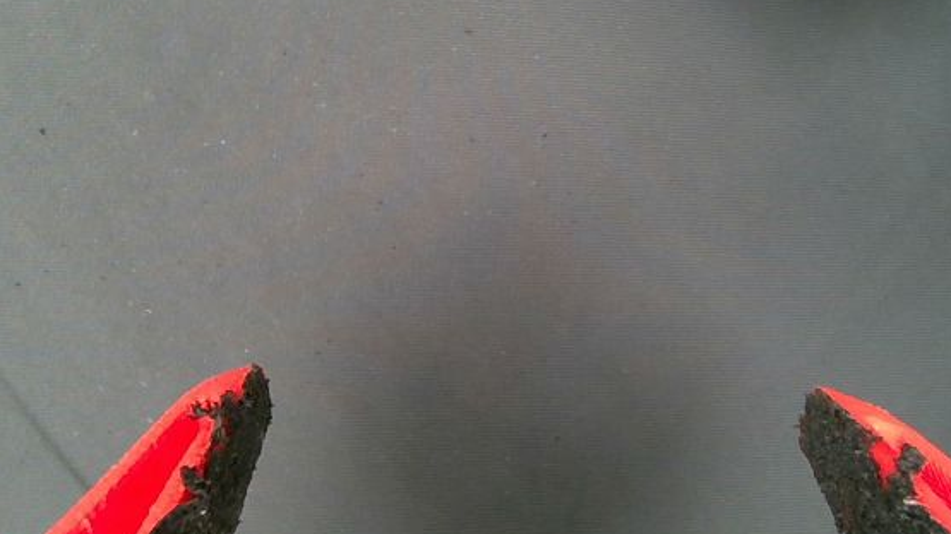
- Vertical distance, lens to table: 197 mm
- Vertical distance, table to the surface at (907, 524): 129 mm
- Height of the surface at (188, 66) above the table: 0 mm
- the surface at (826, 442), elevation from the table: 113 mm
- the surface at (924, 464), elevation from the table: 128 mm
